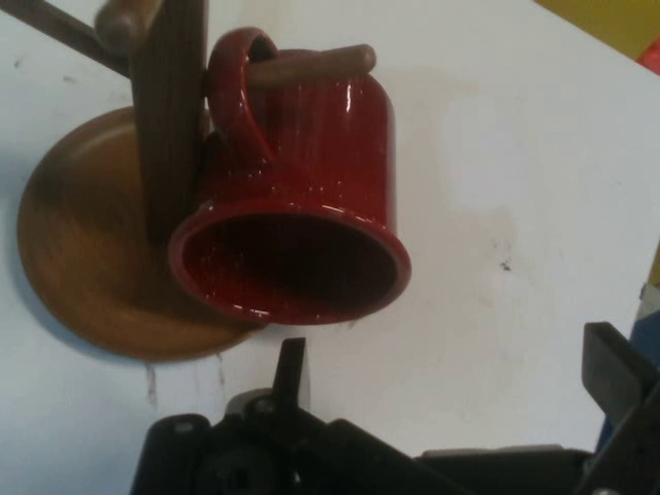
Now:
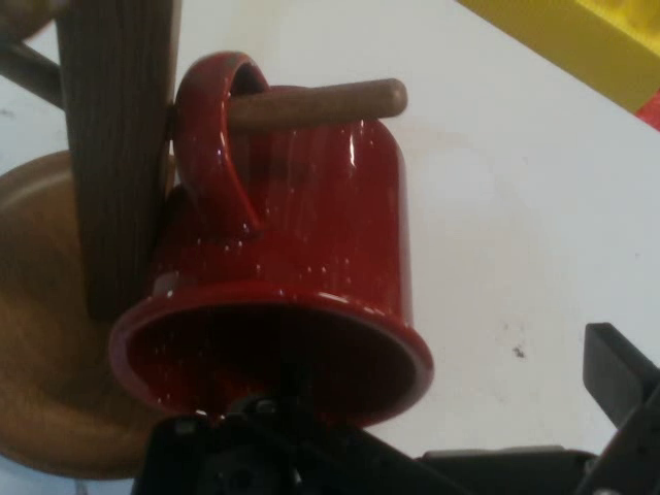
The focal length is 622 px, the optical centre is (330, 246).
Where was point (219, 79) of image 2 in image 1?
[238, 50]
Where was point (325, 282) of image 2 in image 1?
[325, 197]
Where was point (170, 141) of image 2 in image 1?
[205, 98]
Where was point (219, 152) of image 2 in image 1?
[240, 104]
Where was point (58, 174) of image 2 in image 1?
[115, 129]
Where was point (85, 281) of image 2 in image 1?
[145, 210]
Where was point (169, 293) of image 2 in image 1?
[210, 208]
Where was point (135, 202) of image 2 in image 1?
[182, 145]
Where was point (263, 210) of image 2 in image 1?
[276, 147]
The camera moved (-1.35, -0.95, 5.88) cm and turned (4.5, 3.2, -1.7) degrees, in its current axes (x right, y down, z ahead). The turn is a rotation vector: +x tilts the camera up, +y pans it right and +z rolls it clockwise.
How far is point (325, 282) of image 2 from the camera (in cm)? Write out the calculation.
Same point in image 1: (325, 197)
Lens distortion: small
With the camera's turn undone = (325, 197) rotated by (-4.5, -3.2, 1.7) degrees = (291, 245)
Parallax in y = 245 - 282 = -37 px
Pixels from centre = 245 - 246 = -1 px
Depth = (focal length * move down - pixels from centre * move ahead) / parallax = (622 * (-0.95) - (-1) * 5.88) / (-37) = (-590.9 - (-5.88)) / (-37) = -585.02 / (-37) = 15.8 cm
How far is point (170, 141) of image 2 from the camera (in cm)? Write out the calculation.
Same point in image 1: (205, 98)
Lens distortion: small
With the camera's turn undone = (205, 98) rotated by (-4.5, -3.2, 1.7) degrees = (174, 143)
Parallax in x = 174 - 170 = 4 px, too small to triangulate
Depth by eye ≈ 16.6 cm
